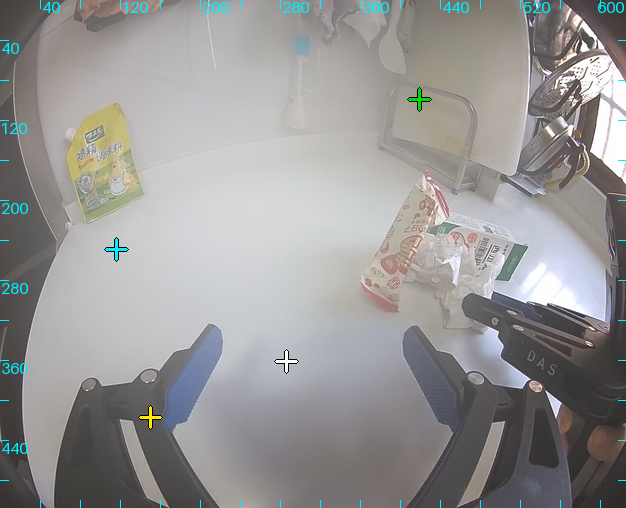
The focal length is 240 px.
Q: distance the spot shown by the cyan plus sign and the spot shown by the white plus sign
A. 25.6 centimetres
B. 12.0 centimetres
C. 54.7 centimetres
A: A
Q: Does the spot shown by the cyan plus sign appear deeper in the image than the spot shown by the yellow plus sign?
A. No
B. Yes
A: B
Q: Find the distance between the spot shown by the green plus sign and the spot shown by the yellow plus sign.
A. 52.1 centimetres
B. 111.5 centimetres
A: A
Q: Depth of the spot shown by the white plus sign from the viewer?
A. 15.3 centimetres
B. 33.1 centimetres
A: A
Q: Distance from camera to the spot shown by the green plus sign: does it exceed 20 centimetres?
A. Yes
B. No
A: A
